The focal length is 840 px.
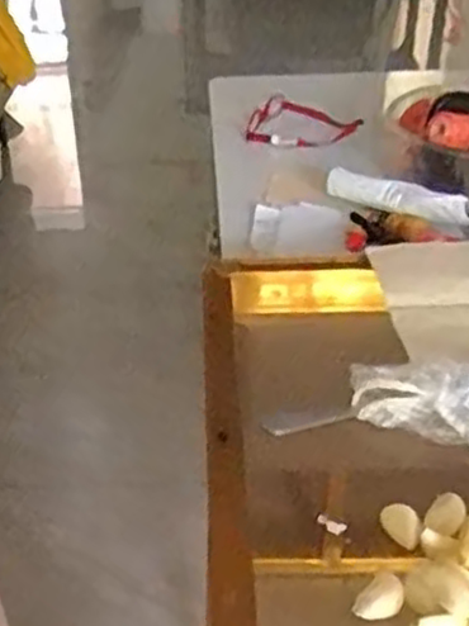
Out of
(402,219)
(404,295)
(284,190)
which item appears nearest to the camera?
(404,295)

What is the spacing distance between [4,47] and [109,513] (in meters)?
0.994

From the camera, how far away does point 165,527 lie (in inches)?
39.43

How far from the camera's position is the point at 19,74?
163.1 centimetres

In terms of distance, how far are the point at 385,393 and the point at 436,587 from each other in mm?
151

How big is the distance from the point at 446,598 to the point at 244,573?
0.329 feet

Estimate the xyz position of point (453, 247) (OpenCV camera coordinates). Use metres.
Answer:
(0.173, -0.052, 0.678)

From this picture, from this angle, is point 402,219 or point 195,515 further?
point 195,515

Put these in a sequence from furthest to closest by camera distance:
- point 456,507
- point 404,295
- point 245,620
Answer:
point 404,295
point 456,507
point 245,620

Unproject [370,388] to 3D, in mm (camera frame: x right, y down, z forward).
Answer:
(83, 46, 523)

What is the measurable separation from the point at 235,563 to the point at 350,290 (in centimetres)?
30.7

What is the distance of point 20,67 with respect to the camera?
1620 mm

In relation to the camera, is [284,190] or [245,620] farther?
[284,190]

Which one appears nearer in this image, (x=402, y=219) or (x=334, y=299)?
(x=334, y=299)

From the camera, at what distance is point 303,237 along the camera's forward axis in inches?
34.06

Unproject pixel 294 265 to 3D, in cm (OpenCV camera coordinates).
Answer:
(4.9, -3.9, 69.1)

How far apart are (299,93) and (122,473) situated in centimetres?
57.9

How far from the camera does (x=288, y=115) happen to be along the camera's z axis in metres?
1.154

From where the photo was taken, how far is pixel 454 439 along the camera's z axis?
50.7cm

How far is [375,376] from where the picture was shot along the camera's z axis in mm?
518

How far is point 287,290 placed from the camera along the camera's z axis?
2.285ft

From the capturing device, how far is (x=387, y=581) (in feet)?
1.323

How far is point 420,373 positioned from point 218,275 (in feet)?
0.726
